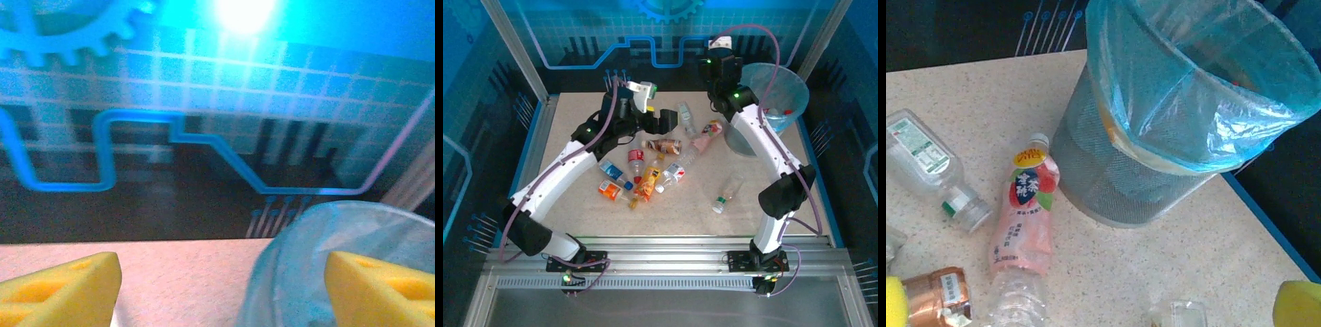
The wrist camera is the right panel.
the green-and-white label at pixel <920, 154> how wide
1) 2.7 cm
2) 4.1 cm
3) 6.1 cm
1) 2.7 cm
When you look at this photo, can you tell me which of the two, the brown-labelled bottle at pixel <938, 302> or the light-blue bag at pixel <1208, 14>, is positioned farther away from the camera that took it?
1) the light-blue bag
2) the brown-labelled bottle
1) the light-blue bag
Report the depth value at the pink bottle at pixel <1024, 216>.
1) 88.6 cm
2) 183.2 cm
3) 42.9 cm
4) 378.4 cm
3) 42.9 cm
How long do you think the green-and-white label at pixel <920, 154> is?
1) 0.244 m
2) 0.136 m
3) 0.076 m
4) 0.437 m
3) 0.076 m
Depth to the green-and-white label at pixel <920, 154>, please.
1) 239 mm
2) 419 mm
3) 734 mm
2) 419 mm
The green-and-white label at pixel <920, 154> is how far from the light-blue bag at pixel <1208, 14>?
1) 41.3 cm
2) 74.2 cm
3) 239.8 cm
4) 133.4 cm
1) 41.3 cm
